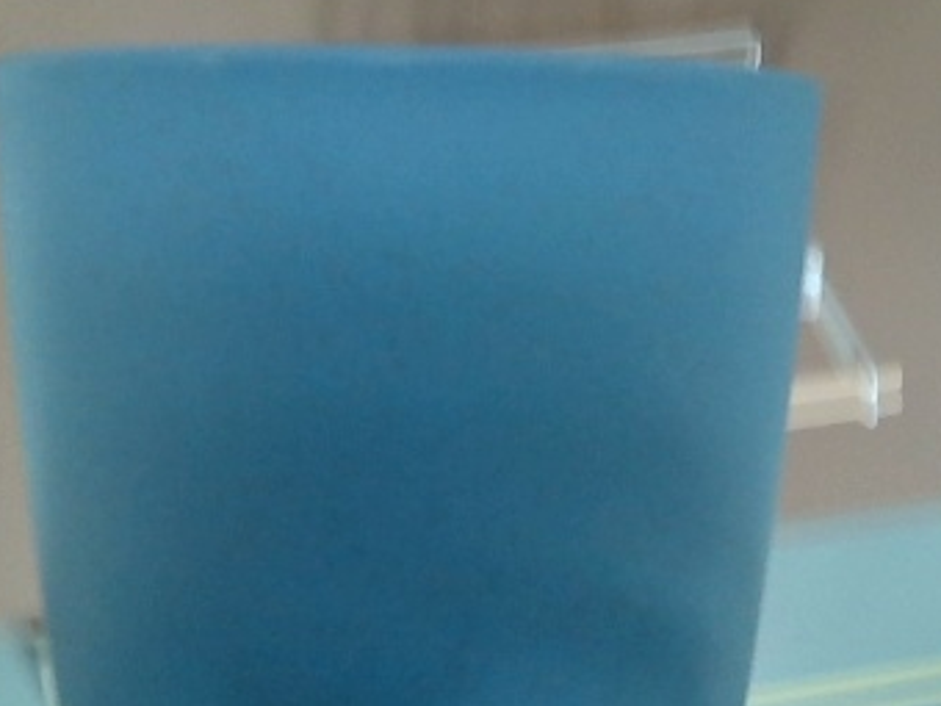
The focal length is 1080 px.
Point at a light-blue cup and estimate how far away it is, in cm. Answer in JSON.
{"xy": [402, 344], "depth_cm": 7.5}
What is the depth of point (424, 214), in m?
0.072
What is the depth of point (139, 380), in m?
0.079
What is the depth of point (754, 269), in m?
0.086
